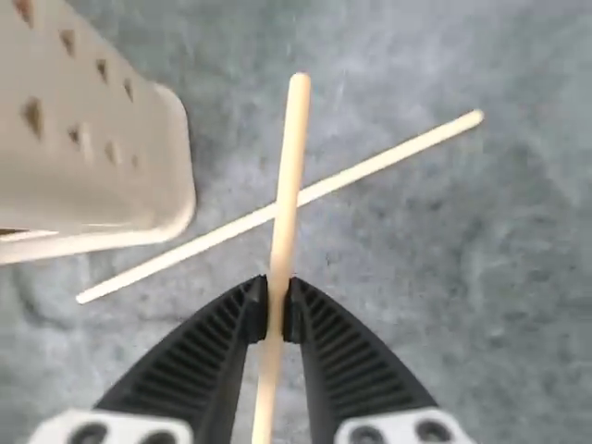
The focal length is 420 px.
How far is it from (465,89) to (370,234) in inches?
2.93

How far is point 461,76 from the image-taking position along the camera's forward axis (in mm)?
180

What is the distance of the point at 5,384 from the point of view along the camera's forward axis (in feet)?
0.644

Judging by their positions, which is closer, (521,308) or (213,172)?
(521,308)

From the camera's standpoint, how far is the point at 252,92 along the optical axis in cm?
19.1

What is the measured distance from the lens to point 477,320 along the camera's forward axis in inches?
6.80

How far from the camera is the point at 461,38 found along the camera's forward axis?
181mm

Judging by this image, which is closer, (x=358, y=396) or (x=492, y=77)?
(x=358, y=396)

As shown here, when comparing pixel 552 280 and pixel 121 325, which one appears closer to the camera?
pixel 552 280

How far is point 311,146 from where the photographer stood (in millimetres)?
187

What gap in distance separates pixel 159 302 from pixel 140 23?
13.2 cm

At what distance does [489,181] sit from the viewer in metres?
0.176

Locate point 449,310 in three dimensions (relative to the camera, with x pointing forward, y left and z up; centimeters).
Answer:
(17.5, -6.0, -3.7)

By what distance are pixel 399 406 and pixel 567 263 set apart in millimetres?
125

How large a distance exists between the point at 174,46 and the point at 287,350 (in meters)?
0.149

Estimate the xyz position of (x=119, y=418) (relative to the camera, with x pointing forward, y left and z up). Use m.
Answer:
(0.075, 0.033, -0.035)

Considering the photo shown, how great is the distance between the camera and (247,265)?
187mm
